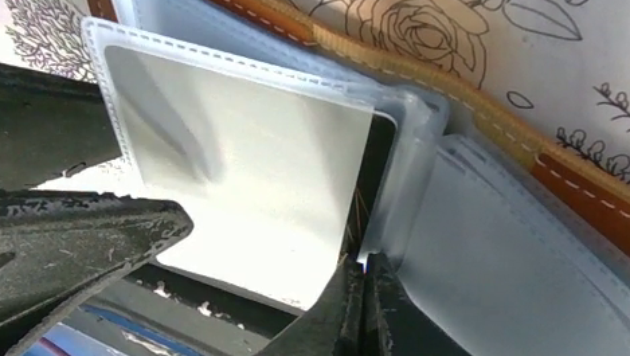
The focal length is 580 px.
If I'm looking through this camera, how far away is the point at <423, 117>? Answer: The range from the camera to the point at <423, 117> is 10.2 cm.
If I'm looking through this camera, how far away is the point at <211, 292>? Answer: The range from the camera to the point at <211, 292> is 26.1 cm.
If I'm looking through this camera, how far away is the point at <101, 251>? Answer: The range from the camera to the point at <101, 251> is 12.4 cm.
